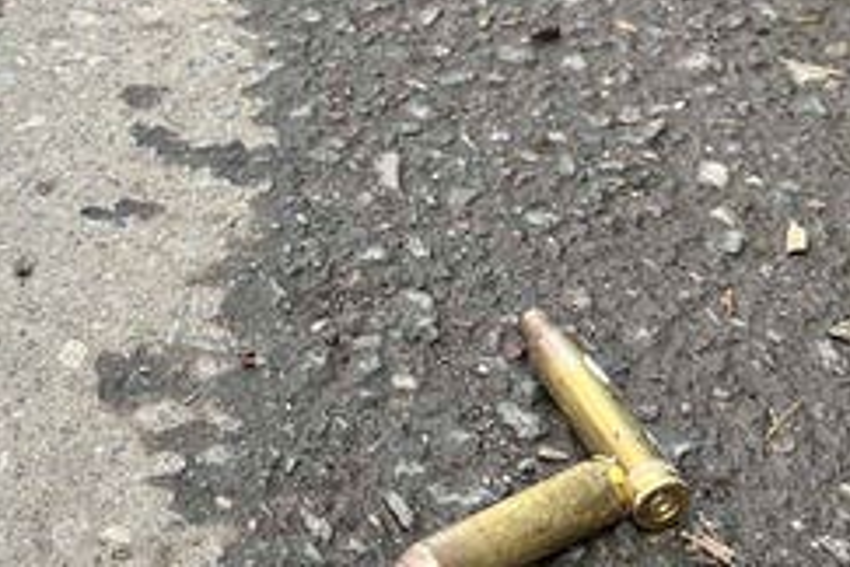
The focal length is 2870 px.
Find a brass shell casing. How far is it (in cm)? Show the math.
Pixel: (603, 421)
Endpoints: (526, 313), (676, 519)
Apparent size = sqrt((676 - 526)**2 + (519 - 313)**2) = 255 px
Actual size ~ 3.8 cm
Distance from the camera = focal length * actual size / apparent size = 2870 * 3.8 / 255 = 42.8 cm
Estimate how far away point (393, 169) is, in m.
0.477
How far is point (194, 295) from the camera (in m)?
0.453
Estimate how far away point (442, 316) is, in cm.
45.0
